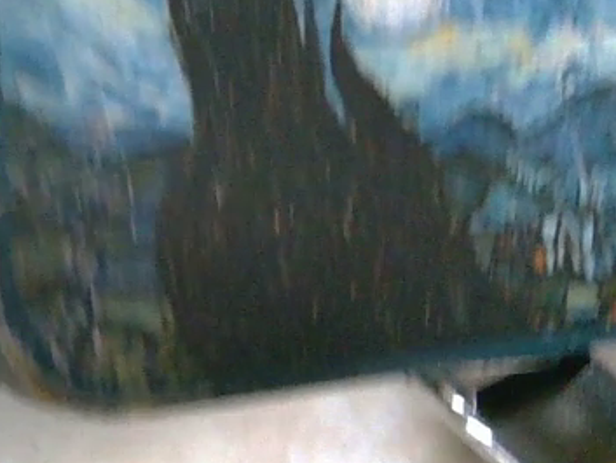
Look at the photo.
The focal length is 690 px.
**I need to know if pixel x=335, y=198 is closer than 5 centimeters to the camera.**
no

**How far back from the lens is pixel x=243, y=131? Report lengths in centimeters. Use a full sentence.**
Pixel x=243, y=131 appears at a camera distance of 8.9 centimeters.

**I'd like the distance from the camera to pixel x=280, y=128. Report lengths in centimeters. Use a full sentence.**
The z-distance from the camera to pixel x=280, y=128 is 9.2 centimeters.

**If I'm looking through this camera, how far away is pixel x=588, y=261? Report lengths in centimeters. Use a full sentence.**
Relative to the camera, pixel x=588, y=261 sits at a depth of 12.1 centimeters.

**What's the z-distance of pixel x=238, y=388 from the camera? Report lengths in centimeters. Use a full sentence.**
The depth of pixel x=238, y=388 is 8.3 centimeters.

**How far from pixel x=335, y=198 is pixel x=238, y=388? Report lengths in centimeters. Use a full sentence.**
Pixel x=238, y=388 and pixel x=335, y=198 are 2.9 centimeters apart.

